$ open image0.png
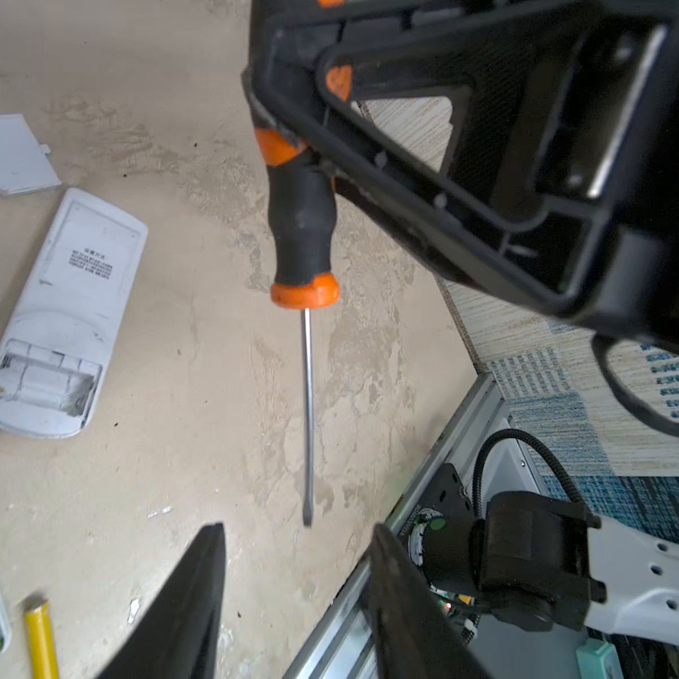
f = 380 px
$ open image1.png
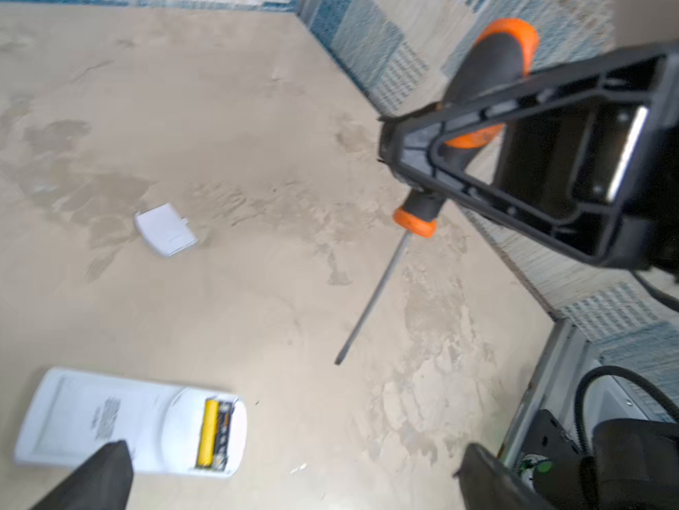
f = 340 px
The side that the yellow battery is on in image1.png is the left.
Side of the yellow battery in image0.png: left.
